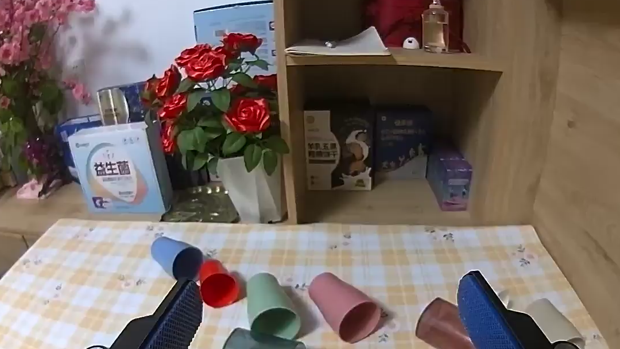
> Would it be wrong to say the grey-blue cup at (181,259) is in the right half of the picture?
Yes.
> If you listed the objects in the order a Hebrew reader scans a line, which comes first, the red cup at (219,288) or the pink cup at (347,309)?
The pink cup.
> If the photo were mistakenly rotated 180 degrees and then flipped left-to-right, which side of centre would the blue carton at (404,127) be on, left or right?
Right.
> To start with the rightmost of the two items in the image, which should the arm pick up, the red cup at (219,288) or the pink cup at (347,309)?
The pink cup.
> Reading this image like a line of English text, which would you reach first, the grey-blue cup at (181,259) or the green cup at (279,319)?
The grey-blue cup.
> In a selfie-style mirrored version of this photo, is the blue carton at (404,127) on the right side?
No.
